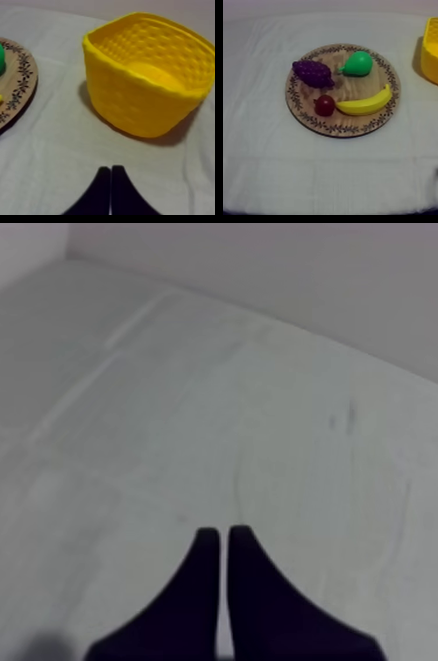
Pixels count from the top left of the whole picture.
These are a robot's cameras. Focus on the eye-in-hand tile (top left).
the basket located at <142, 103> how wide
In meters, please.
approx. 0.161 meters

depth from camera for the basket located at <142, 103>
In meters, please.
approx. 0.287 meters

